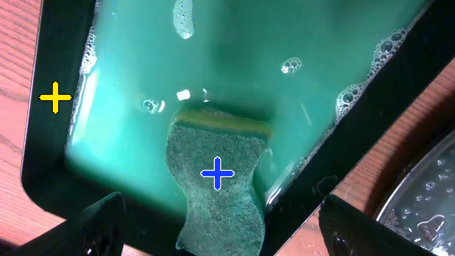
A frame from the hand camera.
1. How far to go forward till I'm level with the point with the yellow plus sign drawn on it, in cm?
8.5 cm
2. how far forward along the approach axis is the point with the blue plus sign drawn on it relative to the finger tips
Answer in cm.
6.1 cm
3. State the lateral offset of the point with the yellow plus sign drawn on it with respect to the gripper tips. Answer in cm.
11.3 cm left
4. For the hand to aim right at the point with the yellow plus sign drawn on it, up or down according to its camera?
up
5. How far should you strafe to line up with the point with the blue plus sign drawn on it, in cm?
0.3 cm left
